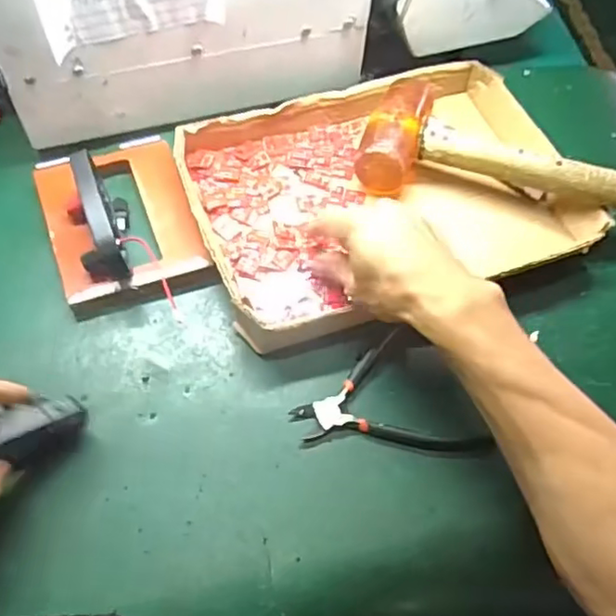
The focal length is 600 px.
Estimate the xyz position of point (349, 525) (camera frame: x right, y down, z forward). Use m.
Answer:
(0.029, 0.155, 0.408)

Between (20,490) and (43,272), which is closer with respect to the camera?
(20,490)

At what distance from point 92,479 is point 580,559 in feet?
1.087

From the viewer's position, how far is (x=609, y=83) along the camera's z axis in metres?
0.691

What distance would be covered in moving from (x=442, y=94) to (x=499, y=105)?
0.062 m

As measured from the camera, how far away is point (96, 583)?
386 mm

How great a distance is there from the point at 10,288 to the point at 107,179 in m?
0.128

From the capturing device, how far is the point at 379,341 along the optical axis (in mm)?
491

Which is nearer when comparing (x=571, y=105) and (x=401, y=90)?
(x=401, y=90)

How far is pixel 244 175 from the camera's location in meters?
0.575

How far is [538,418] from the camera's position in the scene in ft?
1.139

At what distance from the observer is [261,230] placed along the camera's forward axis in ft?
1.775

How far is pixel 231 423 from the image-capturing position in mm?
454

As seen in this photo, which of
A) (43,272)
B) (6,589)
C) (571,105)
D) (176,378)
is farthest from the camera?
(571,105)

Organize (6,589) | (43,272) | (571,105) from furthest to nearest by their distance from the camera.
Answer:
(571,105)
(43,272)
(6,589)

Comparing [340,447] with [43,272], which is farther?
[43,272]

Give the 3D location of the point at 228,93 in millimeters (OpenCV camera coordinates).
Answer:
(-74, -194, 602)

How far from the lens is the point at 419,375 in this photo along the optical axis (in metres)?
0.471

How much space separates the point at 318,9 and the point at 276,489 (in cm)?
41.0

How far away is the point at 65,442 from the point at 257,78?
374mm

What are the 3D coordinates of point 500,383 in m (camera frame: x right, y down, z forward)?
(0.114, 0.046, 0.357)

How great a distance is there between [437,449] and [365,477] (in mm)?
58

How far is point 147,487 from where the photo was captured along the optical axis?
42.4 centimetres
